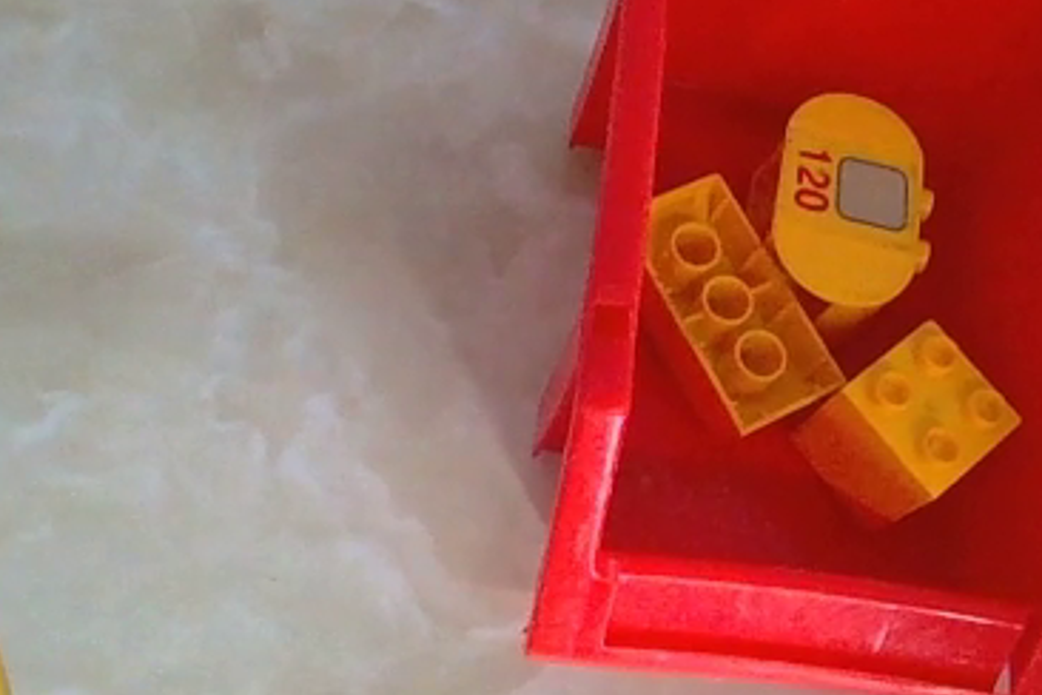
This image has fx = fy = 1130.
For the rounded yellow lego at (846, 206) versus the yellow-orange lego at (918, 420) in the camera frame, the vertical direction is up.
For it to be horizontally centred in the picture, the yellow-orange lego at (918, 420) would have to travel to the left.
